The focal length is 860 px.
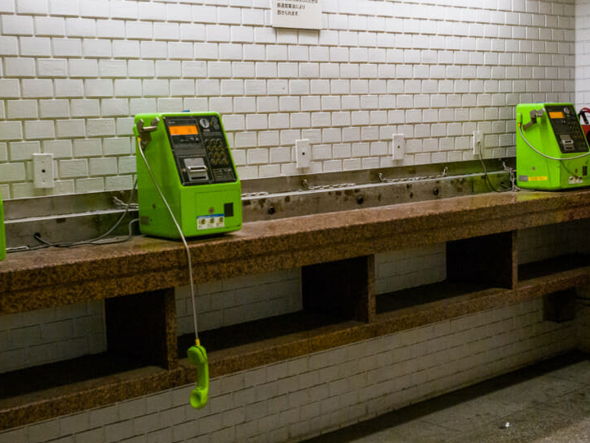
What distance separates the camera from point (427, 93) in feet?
17.5

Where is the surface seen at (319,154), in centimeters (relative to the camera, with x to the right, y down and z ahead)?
(14, -37, 479)

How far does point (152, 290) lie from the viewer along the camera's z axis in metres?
3.56

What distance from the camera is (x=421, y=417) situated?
5.14 metres

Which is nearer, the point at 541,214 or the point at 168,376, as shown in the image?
the point at 168,376

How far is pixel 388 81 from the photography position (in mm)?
5114

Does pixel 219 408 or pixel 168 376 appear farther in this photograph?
pixel 219 408

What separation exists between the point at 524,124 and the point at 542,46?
2.90 ft

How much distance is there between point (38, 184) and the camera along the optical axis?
378 centimetres

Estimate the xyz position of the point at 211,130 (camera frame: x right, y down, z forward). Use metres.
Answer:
(-0.37, -0.40, 3.85)

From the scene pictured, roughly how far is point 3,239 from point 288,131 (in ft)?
6.05

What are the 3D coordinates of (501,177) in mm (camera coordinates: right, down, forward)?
(1401, -297, 5760)

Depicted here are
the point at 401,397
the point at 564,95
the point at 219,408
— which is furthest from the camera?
the point at 564,95

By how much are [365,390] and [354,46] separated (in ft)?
6.64

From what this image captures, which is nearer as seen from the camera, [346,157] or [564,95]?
[346,157]

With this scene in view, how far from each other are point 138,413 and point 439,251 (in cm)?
225

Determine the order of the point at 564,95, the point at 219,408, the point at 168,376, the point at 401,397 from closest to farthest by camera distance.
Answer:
the point at 168,376
the point at 219,408
the point at 401,397
the point at 564,95

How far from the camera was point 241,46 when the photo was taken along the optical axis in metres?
4.42

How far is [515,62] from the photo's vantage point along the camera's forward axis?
5881mm

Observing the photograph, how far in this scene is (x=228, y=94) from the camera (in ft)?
14.4

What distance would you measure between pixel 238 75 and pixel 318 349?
1.45m

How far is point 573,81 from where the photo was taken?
6.40 metres

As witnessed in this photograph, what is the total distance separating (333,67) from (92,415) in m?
2.25
